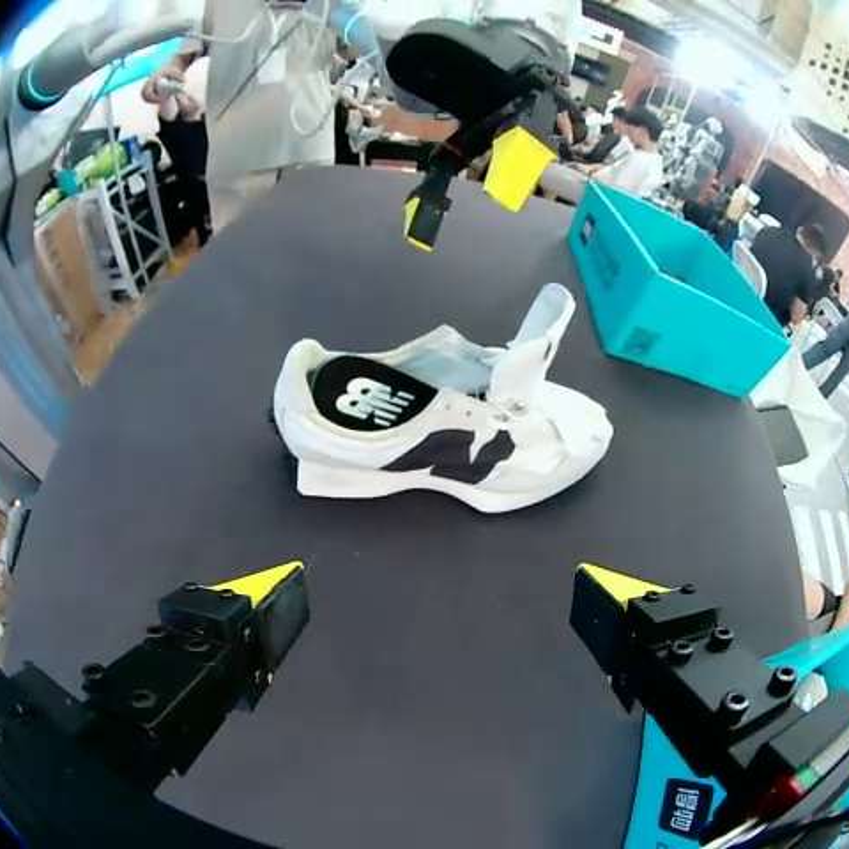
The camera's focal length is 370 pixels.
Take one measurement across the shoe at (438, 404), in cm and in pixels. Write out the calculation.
Physical size ≈ 13.2 cm
Edge pixels: (423, 336), (460, 500)
Size in pixels = √((460 - 423)² + (500 - 336)²) = 168 px
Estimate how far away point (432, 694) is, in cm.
22.5
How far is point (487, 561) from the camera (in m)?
0.288
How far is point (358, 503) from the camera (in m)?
0.298
